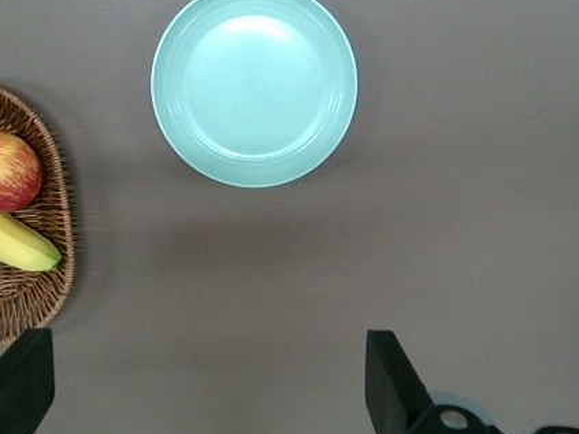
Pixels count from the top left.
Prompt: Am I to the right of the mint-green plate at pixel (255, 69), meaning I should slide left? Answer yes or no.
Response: No

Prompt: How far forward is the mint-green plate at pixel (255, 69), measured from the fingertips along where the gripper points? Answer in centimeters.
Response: Counting only the direction the gripper points, the mint-green plate at pixel (255, 69) is ahead of the jaw tips by 37.1 centimeters.

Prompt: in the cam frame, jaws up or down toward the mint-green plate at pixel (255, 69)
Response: To point right at the mint-green plate at pixel (255, 69), the image-frame shift for the gripper is up.

